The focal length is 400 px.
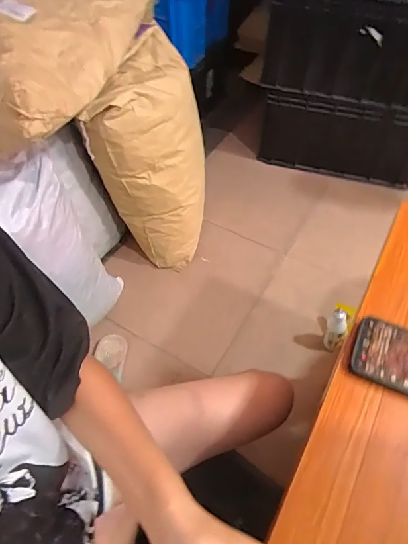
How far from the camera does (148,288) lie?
131.1 centimetres

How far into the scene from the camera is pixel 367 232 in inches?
56.96

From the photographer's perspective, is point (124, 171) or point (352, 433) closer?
point (352, 433)

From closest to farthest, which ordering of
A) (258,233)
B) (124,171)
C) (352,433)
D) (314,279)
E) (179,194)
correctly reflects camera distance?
(352,433)
(124,171)
(179,194)
(314,279)
(258,233)

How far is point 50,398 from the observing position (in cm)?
34.3

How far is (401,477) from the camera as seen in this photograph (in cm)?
41.1

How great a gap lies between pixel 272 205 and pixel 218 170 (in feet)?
0.894

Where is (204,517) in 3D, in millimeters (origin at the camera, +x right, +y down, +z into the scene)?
(0, 158, 260)

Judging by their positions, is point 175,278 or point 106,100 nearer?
point 106,100

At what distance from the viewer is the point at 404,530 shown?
381mm

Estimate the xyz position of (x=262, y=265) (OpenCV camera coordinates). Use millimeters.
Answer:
(199, -21, 1373)

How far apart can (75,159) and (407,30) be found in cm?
101.9

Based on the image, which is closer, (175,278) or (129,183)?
(129,183)

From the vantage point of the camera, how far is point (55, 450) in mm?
367

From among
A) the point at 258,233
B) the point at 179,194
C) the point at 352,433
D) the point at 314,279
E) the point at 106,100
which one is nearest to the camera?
the point at 352,433

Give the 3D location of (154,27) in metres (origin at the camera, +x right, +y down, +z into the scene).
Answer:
(-0.140, -0.694, 1.145)

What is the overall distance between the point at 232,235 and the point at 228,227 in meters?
0.038

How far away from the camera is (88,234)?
1.263 metres

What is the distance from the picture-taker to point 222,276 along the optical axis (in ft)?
4.405

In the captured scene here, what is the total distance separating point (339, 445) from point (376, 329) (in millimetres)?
148

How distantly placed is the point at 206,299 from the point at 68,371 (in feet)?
3.110

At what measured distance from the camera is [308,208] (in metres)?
1.573

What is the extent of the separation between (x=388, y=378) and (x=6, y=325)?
0.396m
